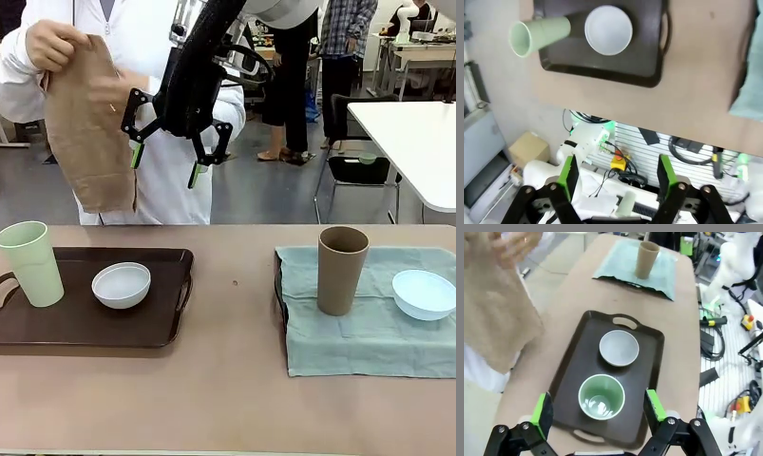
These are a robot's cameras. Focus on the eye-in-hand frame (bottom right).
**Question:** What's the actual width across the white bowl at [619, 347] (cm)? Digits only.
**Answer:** 11.5

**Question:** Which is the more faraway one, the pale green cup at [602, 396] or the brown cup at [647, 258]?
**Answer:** brown cup

